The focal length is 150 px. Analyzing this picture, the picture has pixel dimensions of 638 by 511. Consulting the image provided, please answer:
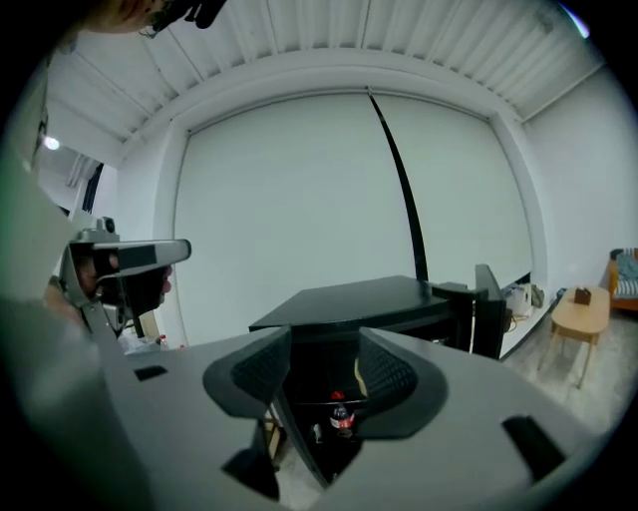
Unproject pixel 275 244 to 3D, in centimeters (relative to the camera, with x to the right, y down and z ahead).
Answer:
(-29.0, -7.4, 93.3)

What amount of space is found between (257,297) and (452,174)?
176.4 cm

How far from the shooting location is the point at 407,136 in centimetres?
93.5

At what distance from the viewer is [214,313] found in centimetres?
92.0

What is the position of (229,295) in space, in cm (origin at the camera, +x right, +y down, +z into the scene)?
(-62.7, 27.6, 92.5)

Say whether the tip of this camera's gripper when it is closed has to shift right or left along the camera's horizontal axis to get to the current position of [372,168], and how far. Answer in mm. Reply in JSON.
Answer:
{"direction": "right", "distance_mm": 366}

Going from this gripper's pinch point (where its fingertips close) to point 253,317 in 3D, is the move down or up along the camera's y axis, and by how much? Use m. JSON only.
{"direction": "down", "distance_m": 0.360}

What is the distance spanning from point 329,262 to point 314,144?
86.8cm

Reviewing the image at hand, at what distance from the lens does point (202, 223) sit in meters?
0.952

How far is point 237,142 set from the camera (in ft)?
3.199

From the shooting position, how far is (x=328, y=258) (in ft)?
3.045

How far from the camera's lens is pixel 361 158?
3.108 feet

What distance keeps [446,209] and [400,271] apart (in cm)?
61.0

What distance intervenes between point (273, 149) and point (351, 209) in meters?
0.740

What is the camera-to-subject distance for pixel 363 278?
36.47 inches

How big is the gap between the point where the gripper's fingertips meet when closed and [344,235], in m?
0.860

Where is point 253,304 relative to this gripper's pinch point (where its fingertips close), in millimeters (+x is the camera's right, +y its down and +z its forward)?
(-437, 271, 812)

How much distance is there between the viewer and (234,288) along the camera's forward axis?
0.927m

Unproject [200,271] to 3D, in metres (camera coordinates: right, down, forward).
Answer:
(-0.888, 0.120, 0.938)

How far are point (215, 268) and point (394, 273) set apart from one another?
1.221m

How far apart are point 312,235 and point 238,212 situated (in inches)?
21.47

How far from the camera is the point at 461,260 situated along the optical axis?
892 mm
